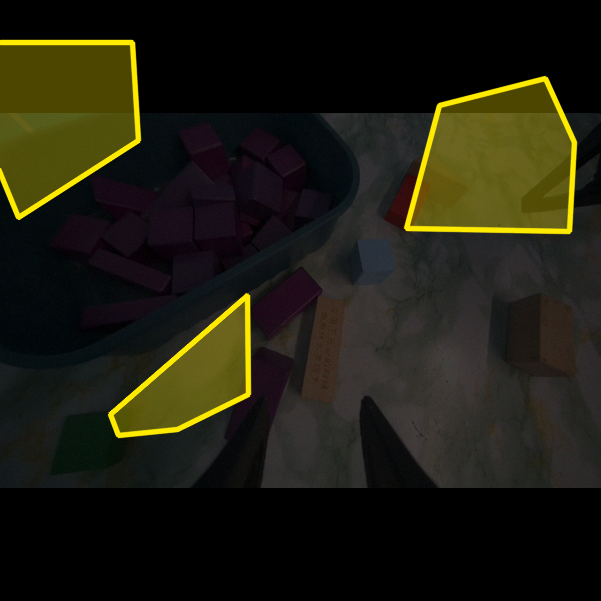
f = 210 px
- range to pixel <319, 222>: 14.6 cm.
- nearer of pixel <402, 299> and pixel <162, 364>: Pixel <162, 364>.
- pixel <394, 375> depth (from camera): 18.1 cm.
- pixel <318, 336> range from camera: 17.1 cm.
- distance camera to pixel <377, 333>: 19.2 cm.
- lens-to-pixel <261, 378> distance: 15.4 cm.
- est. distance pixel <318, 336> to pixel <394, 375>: 7.3 cm.
